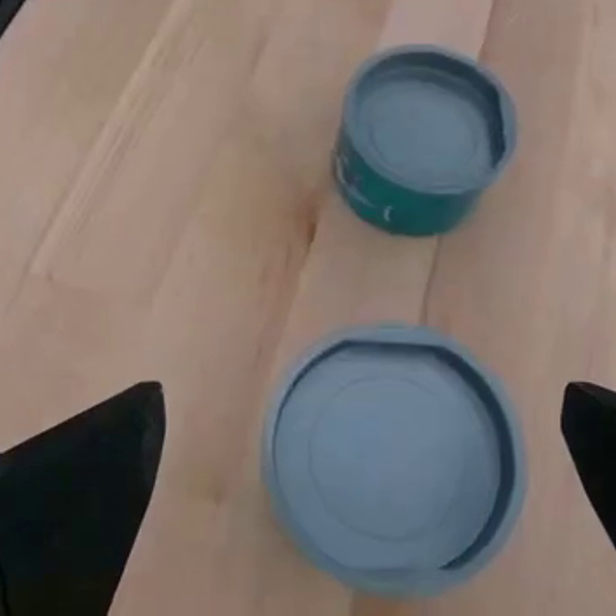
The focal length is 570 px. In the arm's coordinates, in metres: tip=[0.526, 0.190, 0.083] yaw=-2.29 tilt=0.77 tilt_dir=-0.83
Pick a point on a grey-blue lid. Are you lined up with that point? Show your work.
Grey-blue lid: pixel (395, 452)
Where the gripper would land, going straight down: (346, 435)
Error right in the picture ≈ 0.013 m
Error up in the picture ≈ -0.004 m
Picture right, in the arm's axes = (cos(yaw), sin(yaw)) = (cos(-2.29), sin(-2.29)) = (-0.659, -0.752)
Picture up, in the arm's axes = (-sin(yaw), cos(yaw)) = (0.752, -0.659)
Move = error right · picture right + error up · picture up = 0.013 · (-0.659, -0.752) + (-0.004) · (0.752, -0.659) = (-0.012, -0.007) m
New position = tip + move = (0.526, 0.190) + (-0.012, -0.007) = (0.514, 0.183) m
Distance to move = √((-0.012)² + (-0.007)²) = 0.014 m
Lined up (within 0.02 m)? 0.014 < 0.02, so yes
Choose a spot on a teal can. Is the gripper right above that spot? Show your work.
Teal can: pixel (424, 145)
Where the gripper would land, going straight down: (346, 435)
Error right in the picture ≈ 0.034 m
Error up in the picture ≈ 0.108 m
Picture right, in the arm's axes = (cos(yaw), sin(yaw)) = (cos(-2.29), sin(-2.29)) = (-0.659, -0.752)
Picture up, in the arm's axes = (-sin(yaw), cos(yaw)) = (0.752, -0.659)
Move = error right · picture right + error up · picture up = 0.034 · (-0.659, -0.752) + 0.108 · (0.752, -0.659) = (0.059, -0.097) m
New position = tip + move = (0.526, 0.190) + (0.059, -0.097) = (0.585, 0.093) m
Distance to move = √(0.059² + (-0.097)²) = 0.114 m
Lined up (within 0.02 m)? 0.114 ≥ 0.02, so no
